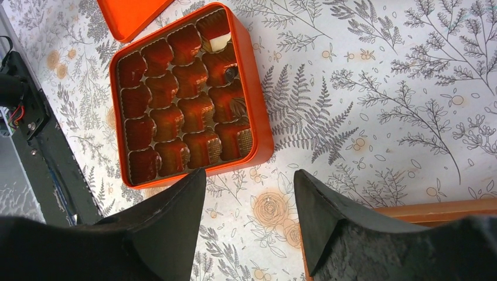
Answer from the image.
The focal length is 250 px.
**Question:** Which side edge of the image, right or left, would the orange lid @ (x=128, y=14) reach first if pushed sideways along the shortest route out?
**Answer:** left

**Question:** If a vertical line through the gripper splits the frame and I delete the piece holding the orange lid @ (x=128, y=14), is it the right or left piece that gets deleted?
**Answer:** left

